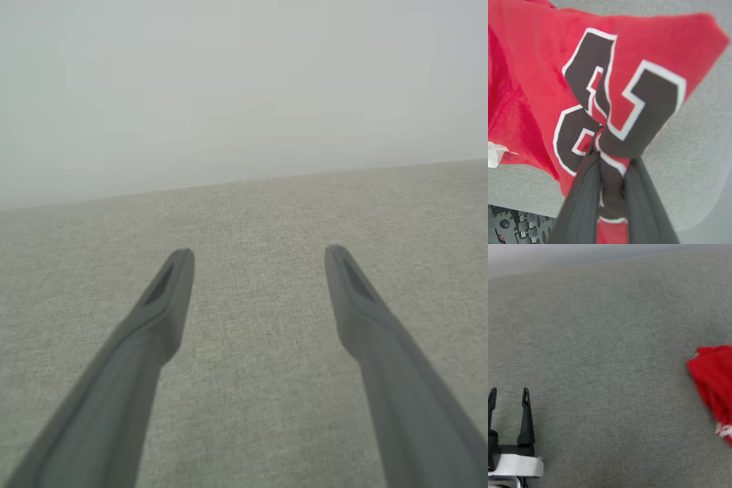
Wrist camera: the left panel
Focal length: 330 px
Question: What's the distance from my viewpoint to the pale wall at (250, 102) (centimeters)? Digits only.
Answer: 49.2

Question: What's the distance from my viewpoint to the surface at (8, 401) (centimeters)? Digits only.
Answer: 17.4

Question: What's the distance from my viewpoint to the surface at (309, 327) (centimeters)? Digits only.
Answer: 19.2

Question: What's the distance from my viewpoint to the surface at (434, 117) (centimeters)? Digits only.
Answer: 53.8

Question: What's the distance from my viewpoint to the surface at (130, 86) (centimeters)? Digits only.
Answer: 46.5

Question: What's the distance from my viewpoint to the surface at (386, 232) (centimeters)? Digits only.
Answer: 26.4

